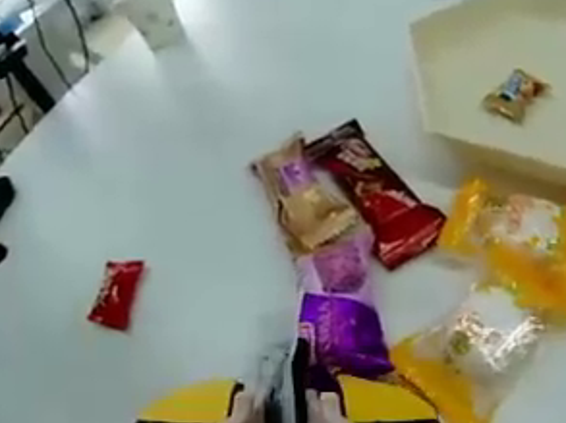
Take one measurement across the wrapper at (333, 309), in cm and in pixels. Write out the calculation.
Actual size ≈ 3.1 cm
Endpoints: (300, 315), (373, 303)
Size in the image = √((373 − 300)² + (315 − 303)²) = 74 px
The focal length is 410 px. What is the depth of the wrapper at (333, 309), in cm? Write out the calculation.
Depth = focal length × actual size ÷ size in the image = 410 × 3.1 ÷ 74 = 17.2 cm
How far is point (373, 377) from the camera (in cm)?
14.6
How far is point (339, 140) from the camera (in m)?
0.241
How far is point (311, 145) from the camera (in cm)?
24.6
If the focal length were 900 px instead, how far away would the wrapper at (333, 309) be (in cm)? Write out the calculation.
Depth = focal length × actual size ÷ size in the image = 900 × 3.1 ÷ 74 = 37.7 cm
